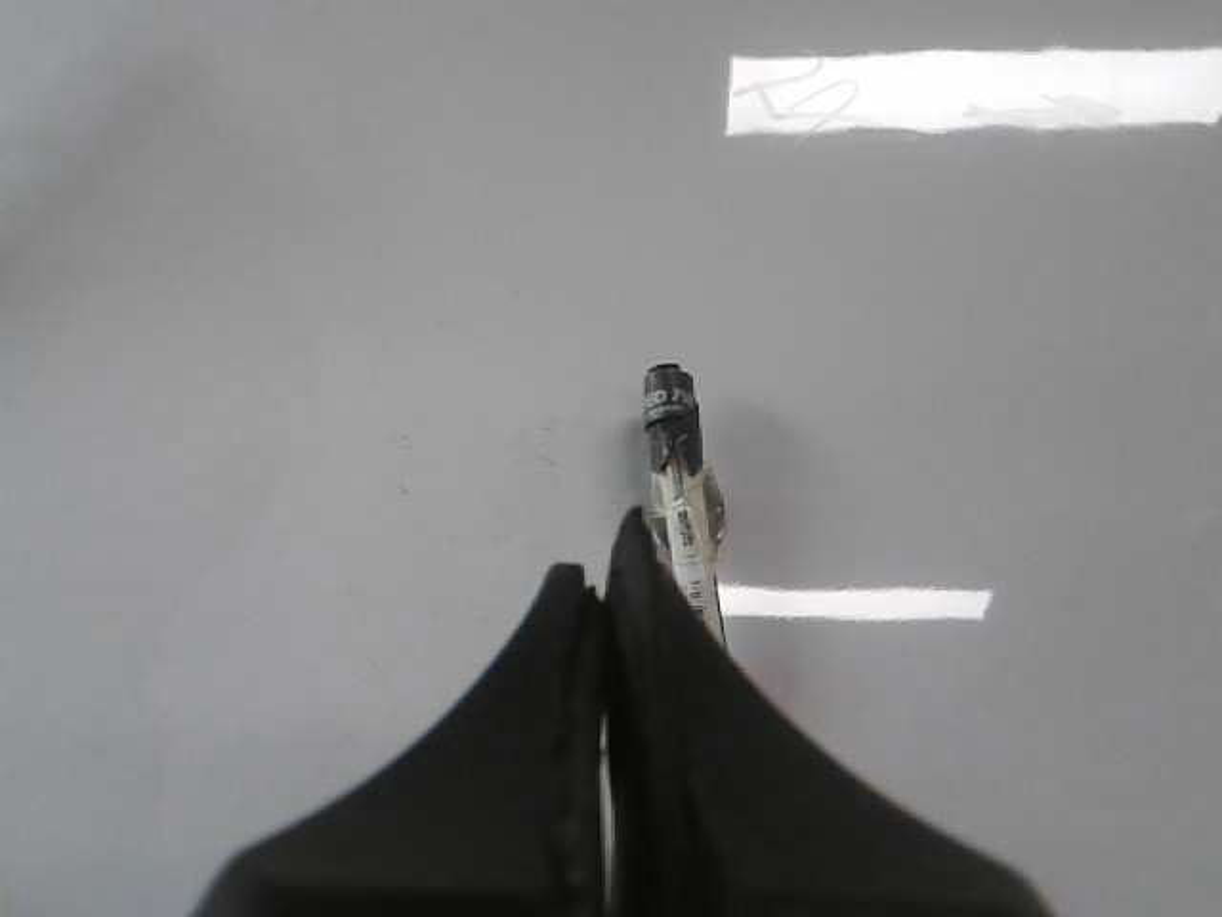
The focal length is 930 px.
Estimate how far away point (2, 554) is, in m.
0.36
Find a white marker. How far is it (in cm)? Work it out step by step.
Location: (682, 488)
Edges: (648, 504), (722, 502)
Span in pixels = sqrt((722 - 648)^2 + (504 - 502)^2) = 74 px
Real span: about 2.8 cm
Depth = focal length * real span / span in pixels = 930 * 2.8 / 74 = 35.2 cm
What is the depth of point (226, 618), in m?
0.36
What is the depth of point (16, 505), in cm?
36.8
